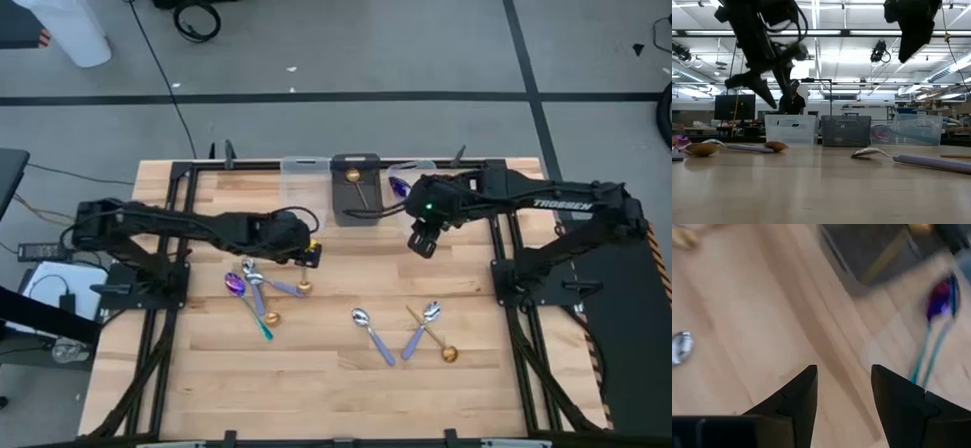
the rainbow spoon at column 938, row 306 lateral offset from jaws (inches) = 6 right
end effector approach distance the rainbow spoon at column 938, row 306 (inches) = 8
